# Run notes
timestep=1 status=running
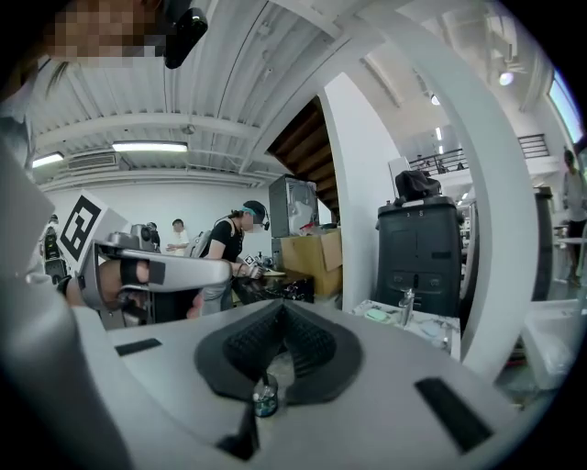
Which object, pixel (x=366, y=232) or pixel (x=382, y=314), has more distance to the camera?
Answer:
Pixel (x=366, y=232).
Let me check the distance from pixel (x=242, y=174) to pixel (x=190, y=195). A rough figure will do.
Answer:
~122 cm.
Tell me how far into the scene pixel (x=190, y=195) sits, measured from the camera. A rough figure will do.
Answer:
~253 cm.
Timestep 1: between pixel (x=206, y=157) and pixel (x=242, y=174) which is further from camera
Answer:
Pixel (x=242, y=174).
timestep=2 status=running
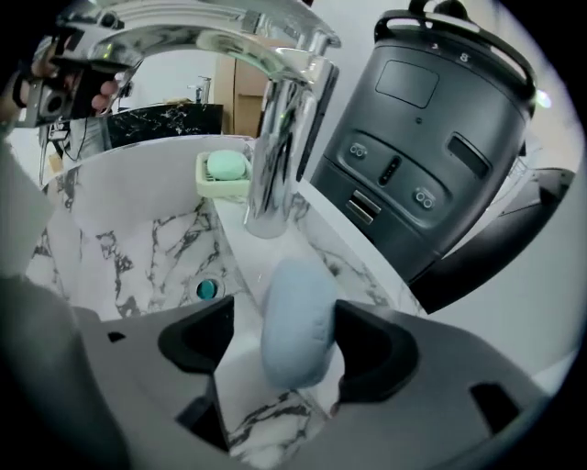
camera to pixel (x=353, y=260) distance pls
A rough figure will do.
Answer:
~11 cm.
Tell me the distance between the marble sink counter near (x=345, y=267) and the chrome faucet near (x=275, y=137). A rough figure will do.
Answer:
~12 cm.
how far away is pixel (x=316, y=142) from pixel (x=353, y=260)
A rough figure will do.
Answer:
~69 cm.
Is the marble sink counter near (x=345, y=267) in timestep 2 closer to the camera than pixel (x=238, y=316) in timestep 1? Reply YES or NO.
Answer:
NO.
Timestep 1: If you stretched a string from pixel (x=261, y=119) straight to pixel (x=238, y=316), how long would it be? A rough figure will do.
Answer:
~234 cm.
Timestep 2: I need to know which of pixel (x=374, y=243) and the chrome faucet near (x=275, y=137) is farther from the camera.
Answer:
Pixel (x=374, y=243).
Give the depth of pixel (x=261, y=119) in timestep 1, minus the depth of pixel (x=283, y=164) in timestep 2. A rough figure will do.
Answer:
155 cm.
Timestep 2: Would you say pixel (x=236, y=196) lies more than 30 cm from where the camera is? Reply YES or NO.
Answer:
NO.
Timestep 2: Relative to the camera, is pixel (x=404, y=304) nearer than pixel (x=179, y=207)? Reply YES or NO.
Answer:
YES.
